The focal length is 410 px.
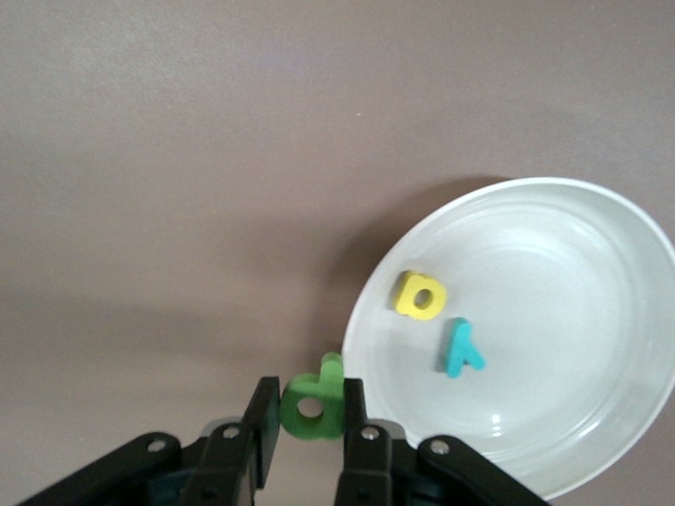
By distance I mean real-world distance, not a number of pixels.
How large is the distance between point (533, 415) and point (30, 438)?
298 millimetres

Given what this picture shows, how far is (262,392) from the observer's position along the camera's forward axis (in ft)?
0.474

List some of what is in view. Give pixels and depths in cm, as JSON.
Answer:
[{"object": "beige plate", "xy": [622, 423], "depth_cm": 24.7}]

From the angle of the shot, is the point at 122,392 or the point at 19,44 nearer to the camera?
the point at 19,44

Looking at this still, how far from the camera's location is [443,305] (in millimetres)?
225

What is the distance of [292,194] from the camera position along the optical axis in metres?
0.212

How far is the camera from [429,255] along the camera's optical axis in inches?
8.66

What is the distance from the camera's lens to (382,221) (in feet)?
0.723

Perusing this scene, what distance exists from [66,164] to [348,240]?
0.144 meters

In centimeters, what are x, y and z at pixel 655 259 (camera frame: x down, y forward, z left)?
(0.3, 22.0, -17.2)

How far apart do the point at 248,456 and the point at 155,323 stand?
0.135 m

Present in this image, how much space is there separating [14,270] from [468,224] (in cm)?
23.6

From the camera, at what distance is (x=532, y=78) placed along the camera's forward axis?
21.1 centimetres

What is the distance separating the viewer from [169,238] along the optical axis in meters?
0.211

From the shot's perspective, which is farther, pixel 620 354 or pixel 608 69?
pixel 620 354

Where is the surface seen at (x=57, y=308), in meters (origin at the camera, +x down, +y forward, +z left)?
(0.028, 0.213, 0.149)

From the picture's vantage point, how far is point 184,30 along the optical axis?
189 millimetres
